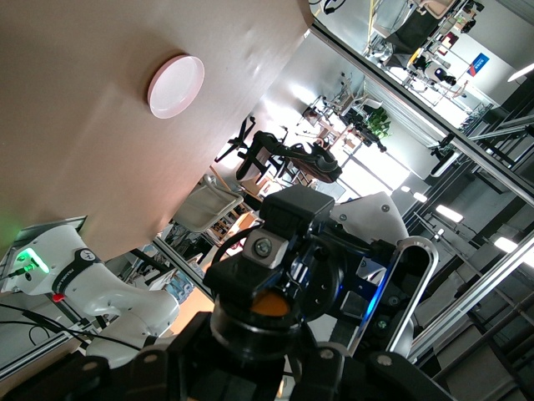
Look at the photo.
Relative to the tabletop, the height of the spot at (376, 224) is 54.0 cm.
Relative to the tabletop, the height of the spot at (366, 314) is 57.1 cm.
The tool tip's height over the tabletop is 50.3 cm.
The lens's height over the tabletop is 49.1 cm.
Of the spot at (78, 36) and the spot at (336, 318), the spot at (336, 318) is higher.
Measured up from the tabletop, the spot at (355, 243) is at 53.1 cm.
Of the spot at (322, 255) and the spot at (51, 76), the spot at (51, 76) is lower.
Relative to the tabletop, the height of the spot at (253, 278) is 48.9 cm.
